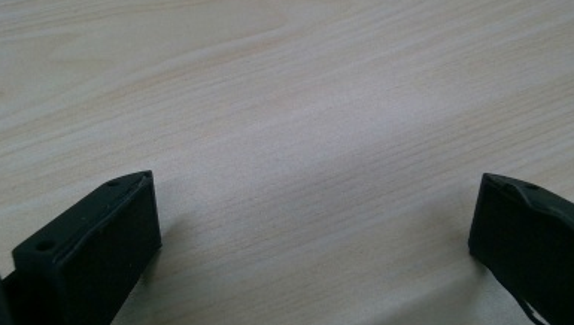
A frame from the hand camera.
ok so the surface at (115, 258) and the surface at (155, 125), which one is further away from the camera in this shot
the surface at (155, 125)
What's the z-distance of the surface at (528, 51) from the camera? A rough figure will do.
about 14 cm
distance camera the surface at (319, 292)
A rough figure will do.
about 9 cm
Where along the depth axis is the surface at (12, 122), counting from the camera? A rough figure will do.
about 12 cm
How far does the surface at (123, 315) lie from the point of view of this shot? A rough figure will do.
about 9 cm
